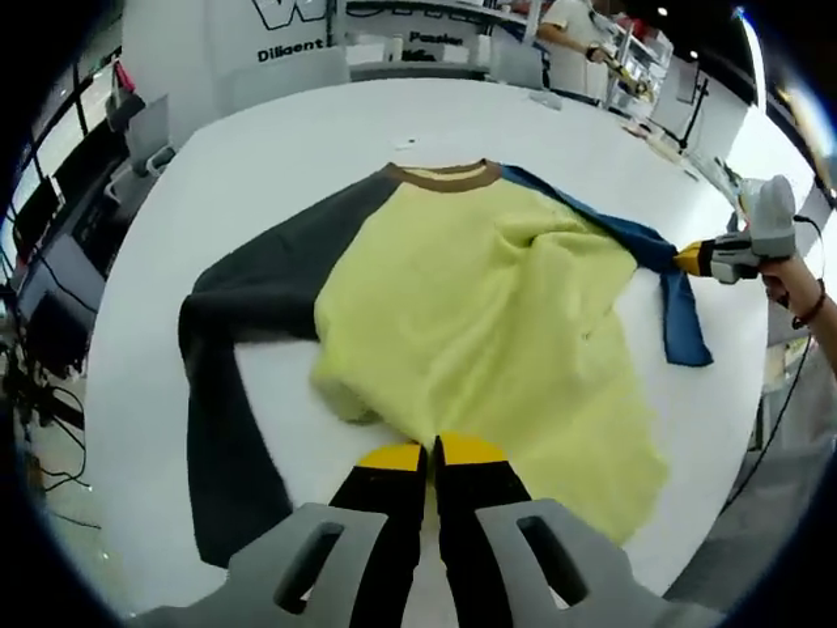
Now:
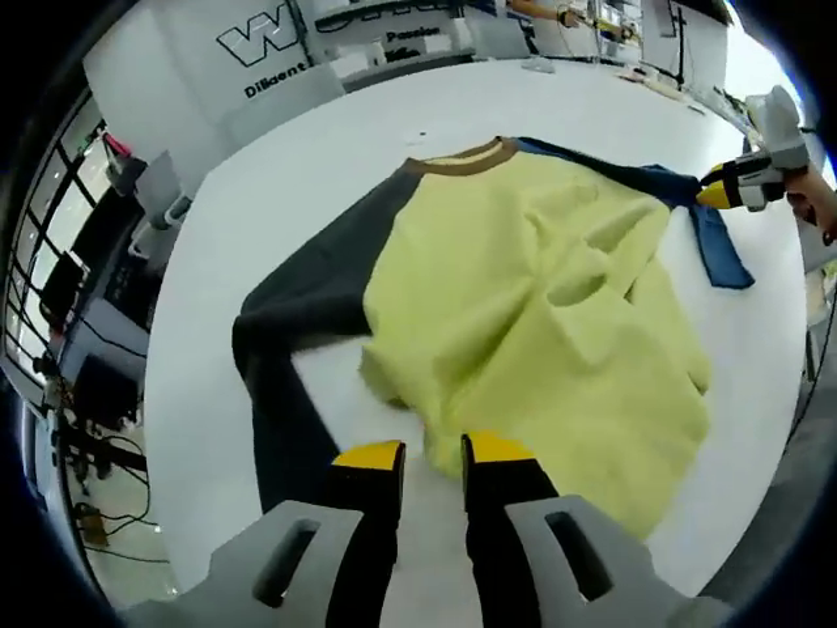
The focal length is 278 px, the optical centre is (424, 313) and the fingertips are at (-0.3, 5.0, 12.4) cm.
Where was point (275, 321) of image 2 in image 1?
[225, 307]
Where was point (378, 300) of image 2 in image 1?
[331, 307]
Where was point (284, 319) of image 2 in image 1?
[234, 307]
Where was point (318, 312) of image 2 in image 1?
[270, 306]
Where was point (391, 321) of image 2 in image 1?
[343, 330]
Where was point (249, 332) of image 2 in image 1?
[196, 314]
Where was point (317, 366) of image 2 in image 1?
[258, 364]
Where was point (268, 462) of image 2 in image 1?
[200, 453]
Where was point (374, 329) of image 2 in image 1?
[322, 336]
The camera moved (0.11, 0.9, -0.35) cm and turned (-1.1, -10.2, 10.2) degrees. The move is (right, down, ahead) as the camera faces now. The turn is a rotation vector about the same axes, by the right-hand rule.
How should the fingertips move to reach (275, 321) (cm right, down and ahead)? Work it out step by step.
Match in image 1: (225, 307)
Lens distortion: too large to triangulate
Estimated depth ≈ 16.9 cm
Right of the camera ≈ -10.1 cm
Down from the camera ≈ 0.5 cm
Offset = (right, down, depth) - fingertips = (-10.1, 0.5, 16.9) - (-0.3, 5.0, 12.4) = (-9.8, -4.5, 4.5) cm
Is that point where the fingertips would close? no
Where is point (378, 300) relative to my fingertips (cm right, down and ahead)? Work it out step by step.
Match in image 1: (331, 307)
Lens distortion: small
Without the rotation = (331, 307) rotated by (1.1, 10.2, -10.2) degrees = (383, 314)
Disparity in y = 314 - 300 = 14 px
Pixels from centre = 314 - 313 = 1 px
Depth = (focal length * move down - pixels from centre * move ahead) / disparity = (278 * 0.9 - 1 * (-0.35)) / 14 = (250.2 - (-0.35)) / 14 = 250.55 / 14 = 17.9 cm
Right of the camera = (x - centre x) * depth / focal length = (378 - 424) * 17.9 / 278 = -3.0 cm
Down from the camera = (y - centre y) * depth / focal length = (300 - 313) * 17.9 / 278 = -0.8 cm
Offset = (right, down, depth) - fingertips = (-3.0, -0.8, 17.9) - (-0.3, 5.0, 12.4) = (-2.7, -5.8, 5.5) cm
Is that point where the fingertips would close? no
